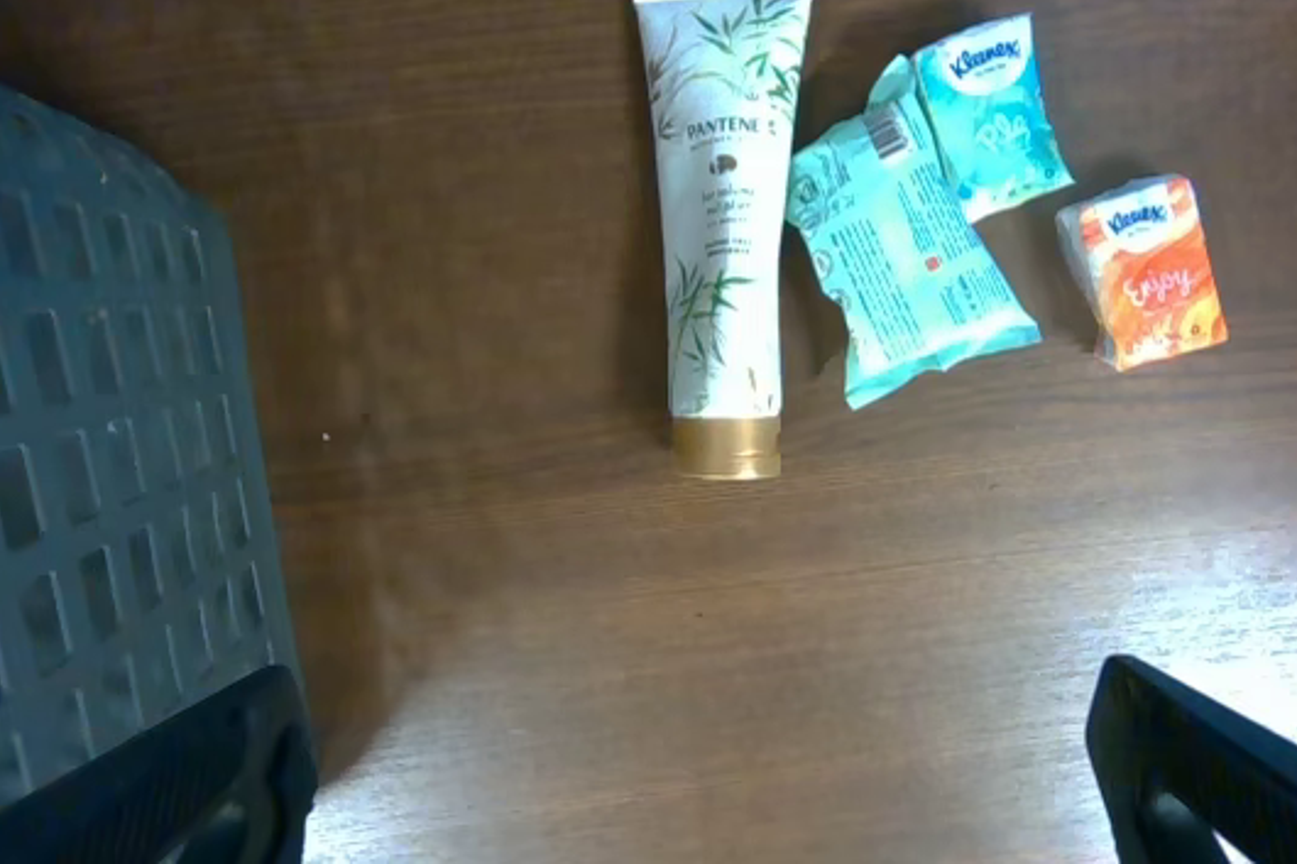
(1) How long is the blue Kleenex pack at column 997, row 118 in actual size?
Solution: 72 millimeters
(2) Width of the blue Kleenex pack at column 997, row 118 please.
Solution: 45 millimeters
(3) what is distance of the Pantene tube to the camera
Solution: 321 millimeters
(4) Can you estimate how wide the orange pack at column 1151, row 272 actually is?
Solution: 54 millimeters
